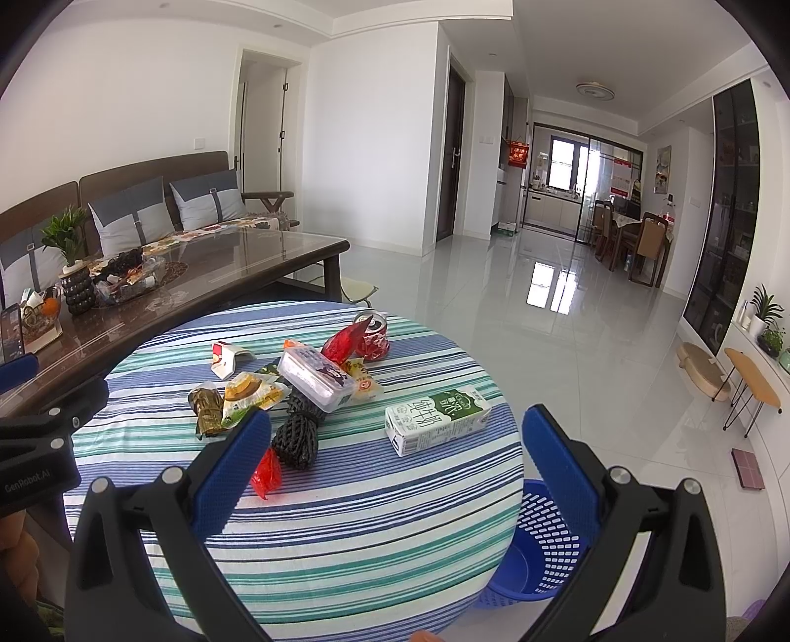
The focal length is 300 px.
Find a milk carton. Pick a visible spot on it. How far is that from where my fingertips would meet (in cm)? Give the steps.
Where the fingertips would meet: pixel (397, 411), depth ≈ 12.9 cm
Milk carton: pixel (437, 420), depth ≈ 32.2 cm
Ahead = object depth - fingertip depth = 32.2 - 12.9 = 19.3 cm
Right of the fingertips ≈ 4.6 cm
Down from the fingertips ≈ 6.5 cm
Distance = √(ahead² + right² + down²) = √(19.3² + 4.6² + 6.5²) = 20.9 cm
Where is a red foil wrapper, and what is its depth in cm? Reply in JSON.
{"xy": [346, 343], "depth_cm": 39.4}
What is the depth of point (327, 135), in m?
2.535
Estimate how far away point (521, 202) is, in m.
4.305
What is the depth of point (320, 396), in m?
0.327
